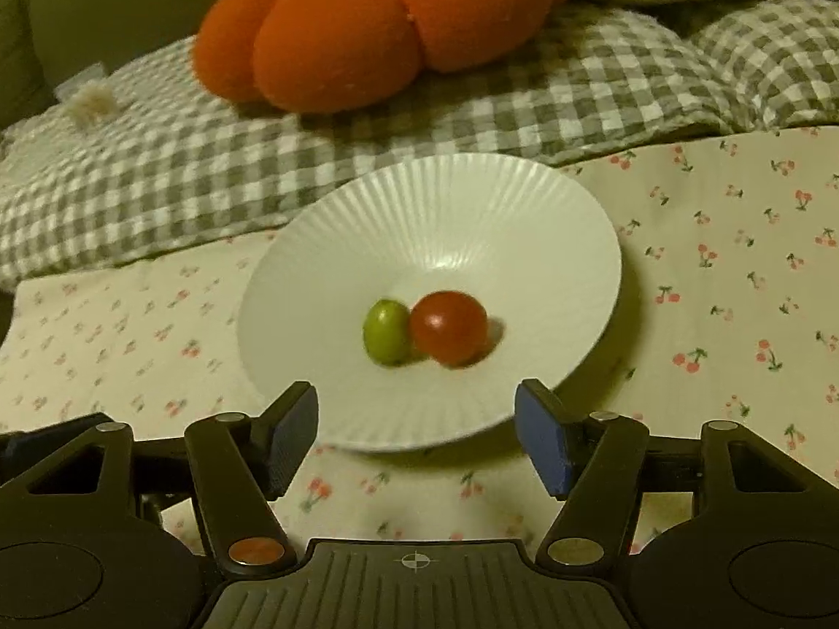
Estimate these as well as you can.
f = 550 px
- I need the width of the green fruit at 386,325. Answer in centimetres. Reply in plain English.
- The green fruit at 386,325 is approximately 2.4 cm in width.
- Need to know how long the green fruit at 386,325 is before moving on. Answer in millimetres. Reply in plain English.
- Taking its longest dimension, the green fruit at 386,325 measures about 35 mm.
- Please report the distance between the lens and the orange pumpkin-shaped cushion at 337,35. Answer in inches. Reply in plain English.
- The range from the camera to the orange pumpkin-shaped cushion at 337,35 is 14.0 in.
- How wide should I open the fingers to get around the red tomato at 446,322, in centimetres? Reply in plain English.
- The span of the red tomato at 446,322 from edge to edge is 4.0 cm.
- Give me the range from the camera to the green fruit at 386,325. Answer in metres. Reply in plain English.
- From the lens, the green fruit at 386,325 is about 0.281 m away.
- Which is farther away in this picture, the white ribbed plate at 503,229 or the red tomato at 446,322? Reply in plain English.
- In terms of distance to the camera, between the white ribbed plate at 503,229 and the red tomato at 446,322 the larger belongs to the white ribbed plate.
